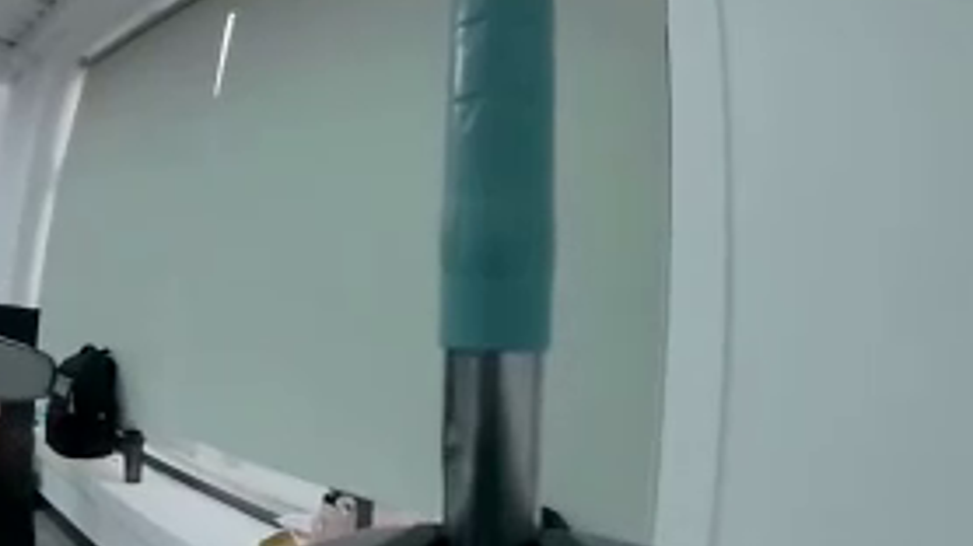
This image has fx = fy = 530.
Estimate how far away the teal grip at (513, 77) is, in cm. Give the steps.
True span ≈ 1.9 cm
Edges: (449, 77), (551, 77)
Apparent span = 551 - 449 = 102 px
Distance = focal length · true span / apparent span = 530 · 1.9 / 102 = 9.9 cm
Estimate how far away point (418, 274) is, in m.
1.327
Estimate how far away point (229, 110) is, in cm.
181.0
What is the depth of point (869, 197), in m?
0.718
